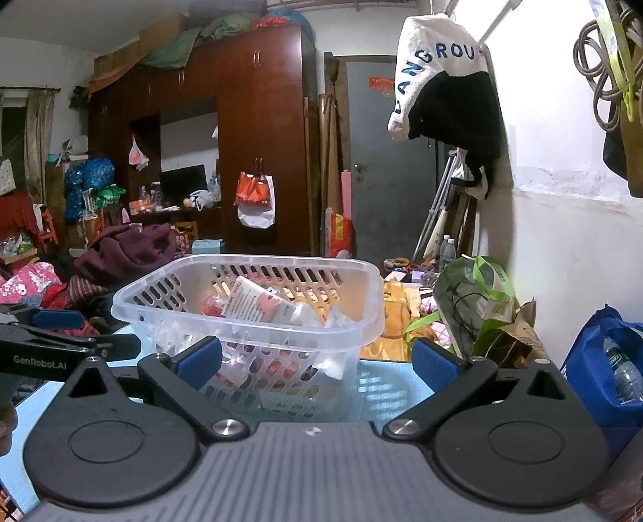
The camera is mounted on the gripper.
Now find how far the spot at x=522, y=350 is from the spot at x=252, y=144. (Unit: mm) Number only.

2345

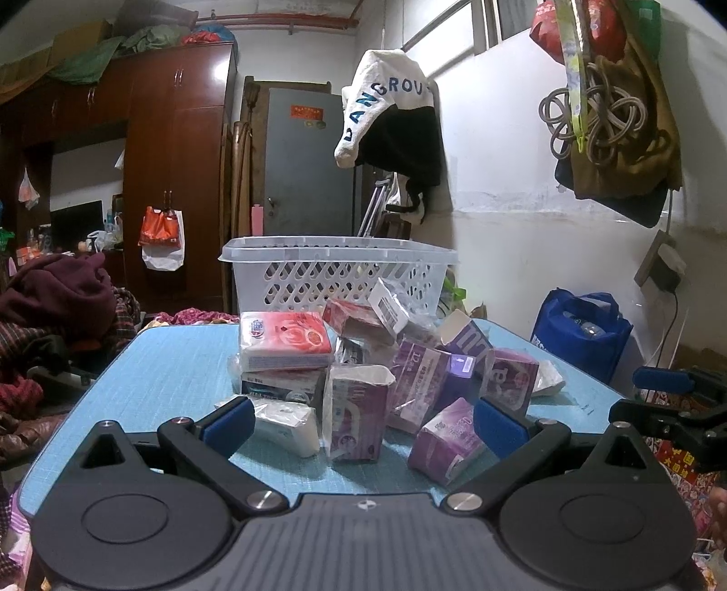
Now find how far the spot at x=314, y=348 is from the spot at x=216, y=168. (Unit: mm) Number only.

2347

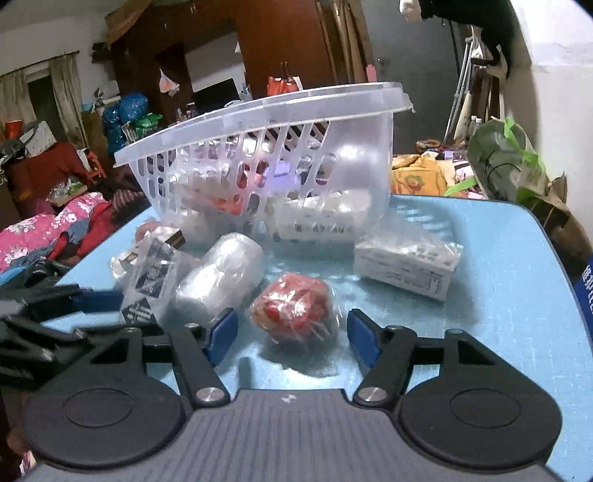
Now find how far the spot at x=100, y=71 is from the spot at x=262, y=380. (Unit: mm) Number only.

4356

